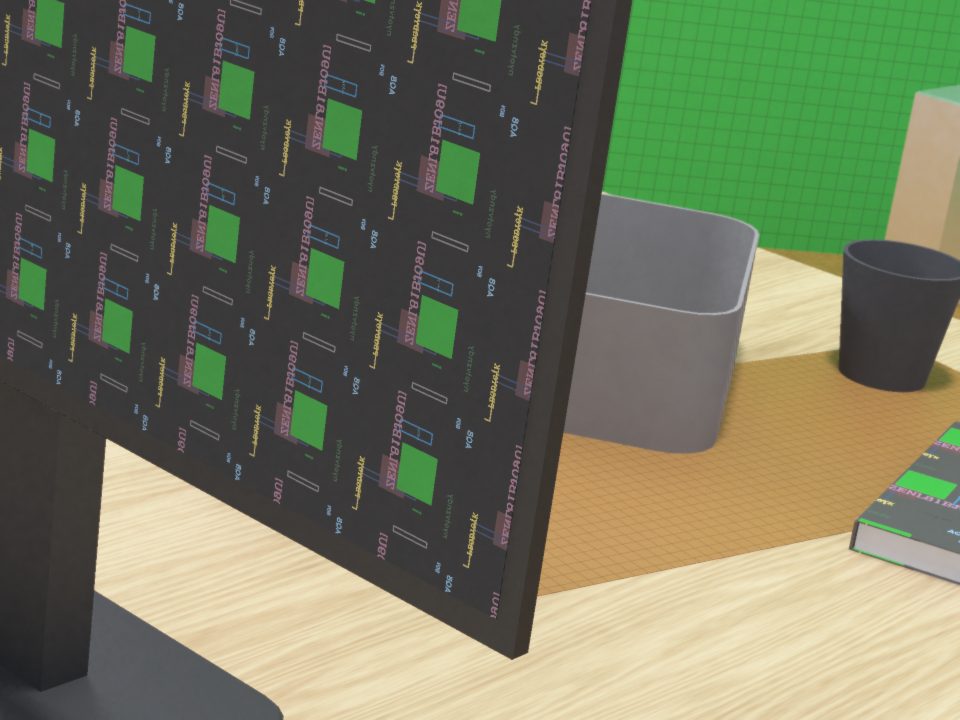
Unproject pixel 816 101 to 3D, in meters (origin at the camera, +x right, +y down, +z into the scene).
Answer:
(0.610, -0.469, 3.837)

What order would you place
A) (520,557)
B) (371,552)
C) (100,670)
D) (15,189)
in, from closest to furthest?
(520,557) < (371,552) < (15,189) < (100,670)

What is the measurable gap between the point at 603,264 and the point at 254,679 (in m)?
0.601

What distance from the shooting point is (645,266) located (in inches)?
58.25

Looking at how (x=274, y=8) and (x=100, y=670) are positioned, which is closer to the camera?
(x=274, y=8)

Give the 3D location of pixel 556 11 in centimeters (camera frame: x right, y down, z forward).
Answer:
(2.3, -10.5, 63.7)

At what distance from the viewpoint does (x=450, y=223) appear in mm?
681

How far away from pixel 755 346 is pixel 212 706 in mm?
676

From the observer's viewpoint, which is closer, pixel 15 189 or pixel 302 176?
pixel 302 176

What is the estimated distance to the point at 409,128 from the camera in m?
0.686

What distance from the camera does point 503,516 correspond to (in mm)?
688

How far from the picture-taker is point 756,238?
4.647 feet

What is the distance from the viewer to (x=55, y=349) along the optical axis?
83.4 cm

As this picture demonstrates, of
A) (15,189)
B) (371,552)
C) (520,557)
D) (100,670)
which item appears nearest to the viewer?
(520,557)

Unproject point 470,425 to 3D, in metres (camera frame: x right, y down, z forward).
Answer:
(-0.003, 0.021, 0.691)

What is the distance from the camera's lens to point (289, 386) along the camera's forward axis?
746 mm

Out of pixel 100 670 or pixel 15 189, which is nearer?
pixel 15 189

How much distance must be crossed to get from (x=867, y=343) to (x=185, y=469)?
2.412ft

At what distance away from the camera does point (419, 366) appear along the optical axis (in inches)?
27.62

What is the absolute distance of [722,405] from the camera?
129.4 cm

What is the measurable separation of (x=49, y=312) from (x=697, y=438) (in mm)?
543

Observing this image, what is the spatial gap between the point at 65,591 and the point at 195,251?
0.649 ft

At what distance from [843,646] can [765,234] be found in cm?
289.7
